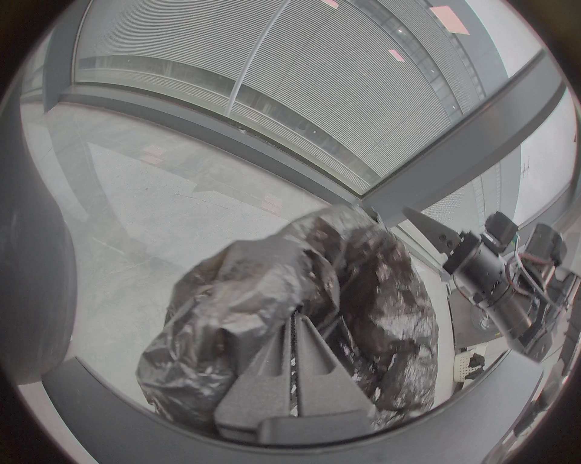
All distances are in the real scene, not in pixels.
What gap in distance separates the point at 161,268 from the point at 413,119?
71.1cm

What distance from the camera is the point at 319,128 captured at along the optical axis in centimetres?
40.5

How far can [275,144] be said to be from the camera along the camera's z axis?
441mm

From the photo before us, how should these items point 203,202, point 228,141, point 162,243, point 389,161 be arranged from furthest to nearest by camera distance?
point 389,161, point 228,141, point 203,202, point 162,243

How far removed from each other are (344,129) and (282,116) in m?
0.184

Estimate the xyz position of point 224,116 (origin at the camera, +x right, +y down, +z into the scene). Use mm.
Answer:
(-196, -346, 374)

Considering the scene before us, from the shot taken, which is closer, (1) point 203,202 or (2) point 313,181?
(1) point 203,202

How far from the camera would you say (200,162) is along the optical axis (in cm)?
33.0

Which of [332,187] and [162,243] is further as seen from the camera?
[332,187]

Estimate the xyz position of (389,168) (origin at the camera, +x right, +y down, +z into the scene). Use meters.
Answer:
(0.345, -0.230, 0.472)

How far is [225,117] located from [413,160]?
0.609 metres

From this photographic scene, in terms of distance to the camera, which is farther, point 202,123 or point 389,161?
point 389,161

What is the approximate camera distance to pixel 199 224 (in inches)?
10.85

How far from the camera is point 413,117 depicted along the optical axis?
0.320 meters

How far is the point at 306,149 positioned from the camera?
463 mm

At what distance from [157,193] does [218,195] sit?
128mm

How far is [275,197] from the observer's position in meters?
0.409

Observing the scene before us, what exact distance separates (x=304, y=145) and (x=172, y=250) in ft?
1.485

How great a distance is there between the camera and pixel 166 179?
0.269m

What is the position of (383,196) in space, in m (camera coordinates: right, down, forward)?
(0.323, -0.128, 0.492)

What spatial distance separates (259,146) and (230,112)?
142 mm

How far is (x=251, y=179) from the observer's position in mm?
391

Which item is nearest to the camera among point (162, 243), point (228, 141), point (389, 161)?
point (162, 243)
